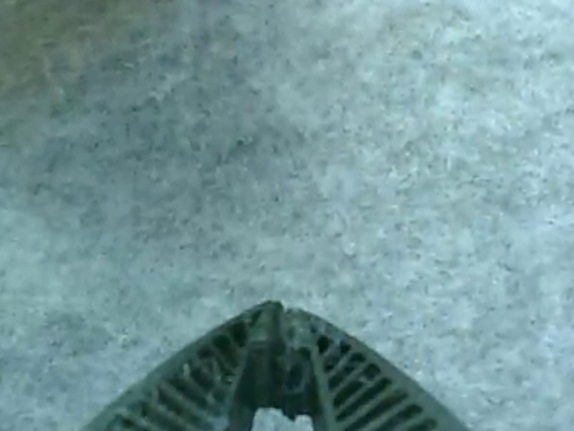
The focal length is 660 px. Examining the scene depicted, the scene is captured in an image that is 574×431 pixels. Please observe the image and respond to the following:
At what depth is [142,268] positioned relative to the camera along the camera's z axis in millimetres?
173

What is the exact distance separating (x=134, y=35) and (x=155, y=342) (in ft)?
0.304

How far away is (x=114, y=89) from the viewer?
0.193 m

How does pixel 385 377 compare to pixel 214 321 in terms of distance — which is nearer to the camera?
pixel 385 377

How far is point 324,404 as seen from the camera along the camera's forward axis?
102 mm

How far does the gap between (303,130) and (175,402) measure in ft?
0.319

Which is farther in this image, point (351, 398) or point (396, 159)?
point (396, 159)

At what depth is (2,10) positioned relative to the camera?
20.8 cm

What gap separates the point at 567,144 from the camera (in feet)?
0.561

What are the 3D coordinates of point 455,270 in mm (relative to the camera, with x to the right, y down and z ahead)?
(42, 14, 163)

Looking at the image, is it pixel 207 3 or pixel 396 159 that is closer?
pixel 396 159

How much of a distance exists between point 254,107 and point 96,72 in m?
0.049

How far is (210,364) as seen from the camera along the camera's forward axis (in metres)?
0.111

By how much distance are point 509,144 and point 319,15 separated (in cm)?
6.8

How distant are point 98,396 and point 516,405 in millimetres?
99

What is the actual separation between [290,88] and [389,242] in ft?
0.176

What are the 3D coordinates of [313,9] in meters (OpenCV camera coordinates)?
(0.008, -0.062, 0.195)

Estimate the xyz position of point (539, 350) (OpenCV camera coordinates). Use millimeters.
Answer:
(60, 32, 154)

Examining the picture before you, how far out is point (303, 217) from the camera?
0.172 metres

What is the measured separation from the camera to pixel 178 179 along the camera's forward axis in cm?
18.0

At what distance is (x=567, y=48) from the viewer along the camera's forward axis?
7.12 inches

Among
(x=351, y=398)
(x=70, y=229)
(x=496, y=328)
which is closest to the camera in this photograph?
(x=351, y=398)

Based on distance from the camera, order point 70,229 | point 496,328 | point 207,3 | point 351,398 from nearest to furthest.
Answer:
point 351,398 → point 496,328 → point 70,229 → point 207,3
